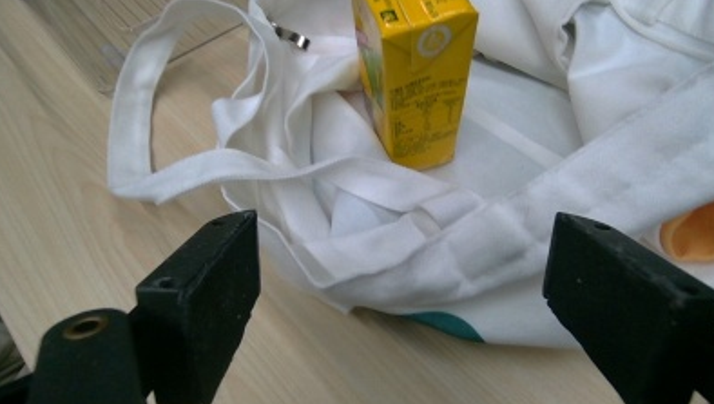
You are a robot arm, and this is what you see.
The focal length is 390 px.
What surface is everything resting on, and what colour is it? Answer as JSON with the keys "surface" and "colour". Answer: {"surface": "wood-grain tabletop", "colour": "light brown"}
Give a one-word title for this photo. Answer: Packing
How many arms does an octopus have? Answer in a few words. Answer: Eight arms
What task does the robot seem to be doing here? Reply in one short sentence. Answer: It seems to be putting a drink box into a cloth bag or taking it out.
The point at <464, 279> is how far from the camera? Answer in centimetres. Answer: The camera is 16.5 cm from the point at <464, 279>.
From the camera's viewpoint, is the point at <236, 116> closer in than the bag at <486, 211>? (Y/N) Answer: N.
How far is it from the point at <464, 279> over to the bag at <486, 211>? Answer in centimetres. Answer: roughly 3.1 cm
From the point at <200, 337>, how far is the point at <627, 202>? Answer in centimetres. Answer: About 16.0 cm apart.
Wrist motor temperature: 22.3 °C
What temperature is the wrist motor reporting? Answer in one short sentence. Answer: The wrist motor is reporting 22.3 °C.
